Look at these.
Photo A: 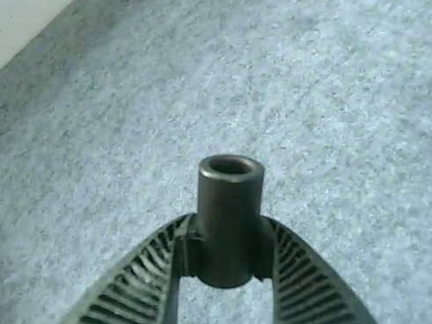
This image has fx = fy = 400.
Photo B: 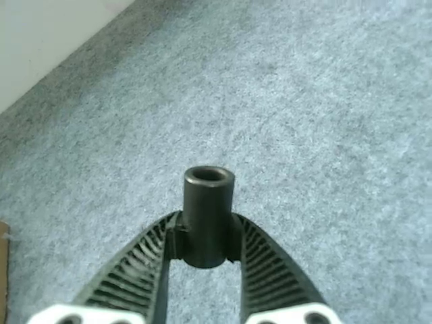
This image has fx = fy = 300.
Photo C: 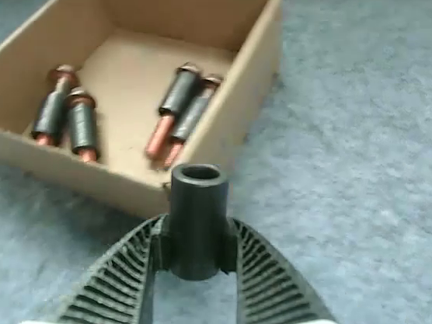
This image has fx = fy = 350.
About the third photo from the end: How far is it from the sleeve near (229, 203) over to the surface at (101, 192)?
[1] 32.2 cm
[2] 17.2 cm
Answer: 2
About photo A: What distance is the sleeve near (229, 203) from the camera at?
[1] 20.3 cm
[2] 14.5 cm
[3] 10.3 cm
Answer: 3
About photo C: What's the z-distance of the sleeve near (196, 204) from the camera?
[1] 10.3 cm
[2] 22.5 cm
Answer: 1
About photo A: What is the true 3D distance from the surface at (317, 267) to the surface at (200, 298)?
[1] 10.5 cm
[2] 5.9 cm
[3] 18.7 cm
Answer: 1
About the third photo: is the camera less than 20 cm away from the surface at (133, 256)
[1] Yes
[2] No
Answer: 1
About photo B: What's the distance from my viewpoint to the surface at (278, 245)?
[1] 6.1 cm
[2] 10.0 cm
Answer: 2
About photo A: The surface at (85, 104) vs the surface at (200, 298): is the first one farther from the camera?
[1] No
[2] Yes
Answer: 2
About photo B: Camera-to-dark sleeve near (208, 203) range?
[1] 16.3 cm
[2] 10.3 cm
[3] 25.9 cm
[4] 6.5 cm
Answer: 2
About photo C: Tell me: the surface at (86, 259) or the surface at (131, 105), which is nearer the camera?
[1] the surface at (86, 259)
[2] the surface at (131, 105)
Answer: 1
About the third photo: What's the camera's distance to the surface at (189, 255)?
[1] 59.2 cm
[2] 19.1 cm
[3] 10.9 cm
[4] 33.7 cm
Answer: 3
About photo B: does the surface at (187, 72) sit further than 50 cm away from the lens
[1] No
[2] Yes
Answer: 1
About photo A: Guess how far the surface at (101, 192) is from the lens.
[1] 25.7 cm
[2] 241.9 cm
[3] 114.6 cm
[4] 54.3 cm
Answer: 1
